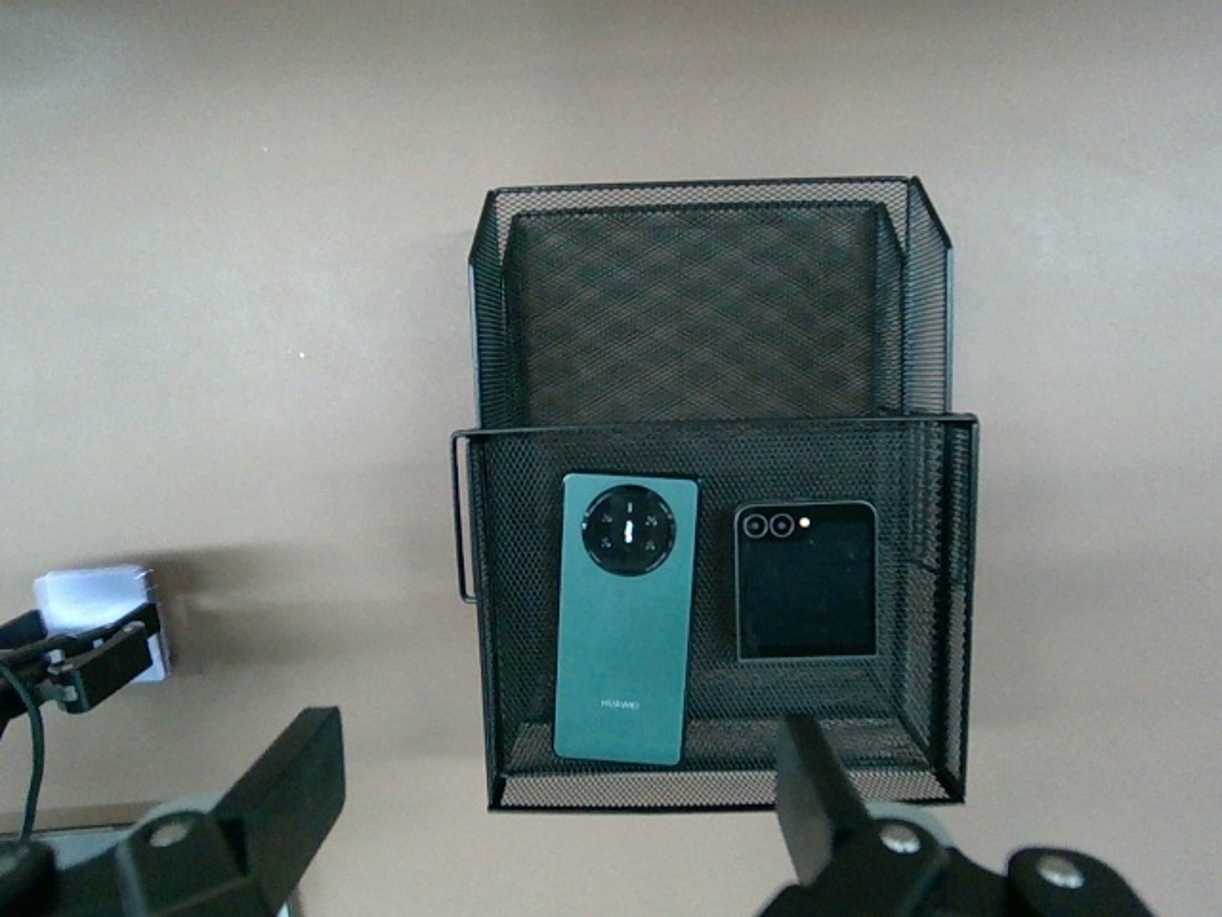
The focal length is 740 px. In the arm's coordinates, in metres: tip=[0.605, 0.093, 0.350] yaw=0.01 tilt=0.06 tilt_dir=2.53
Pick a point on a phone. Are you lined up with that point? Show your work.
Phone: at (631, 526)
Where the gripper would land: (609, 542)
Offset right in the picture ~ 0.010 m
Offset up in the picture ~ 0.009 m
Picture right, in the arm's axes = (cos(yaw), sin(yaw)) = (cos(0.01), sin(0.01)) = (1.000, 0.010)
Picture up, in the arm's axes = (-sin(yaw), cos(yaw)) = (-0.010, 1.000)
Move = offset right * picture right + offset up * picture up = 0.010 * (1.000, 0.010) + 0.009 * (-0.010, 1.000) = (0.010, 0.009) m
Goal = tip + move = (0.605, 0.093) + (0.010, 0.009) = (0.615, 0.102) m
Distance to move = sqrt(0.010**2 + 0.009**2) = 0.013 m
Lined up (within 0.02 m)? 0.013 < 0.02, so yes
